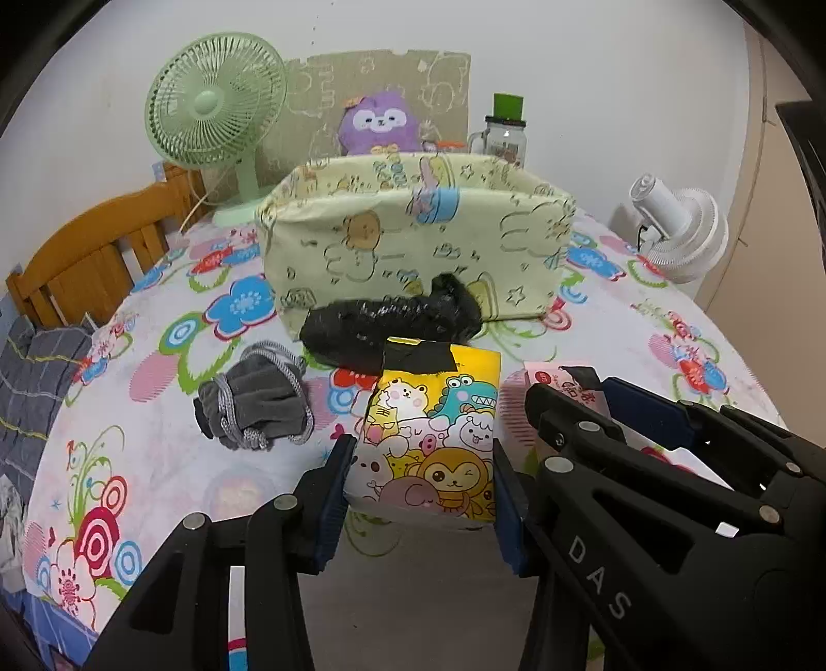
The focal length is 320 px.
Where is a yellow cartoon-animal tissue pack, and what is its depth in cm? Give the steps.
Pixel: (423, 457)
Edges: (361, 424), (492, 441)
Size in the image = √((492 - 361)² + (441 - 424)²) = 132 px
Actual size ≈ 4.6 cm
Depth = focal length × actual size / size in the image = 320 × 4.6 / 132 = 11.2 cm
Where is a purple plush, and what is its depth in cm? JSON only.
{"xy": [382, 120], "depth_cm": 42.5}
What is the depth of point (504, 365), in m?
0.20
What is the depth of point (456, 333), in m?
0.18
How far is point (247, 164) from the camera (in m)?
0.40
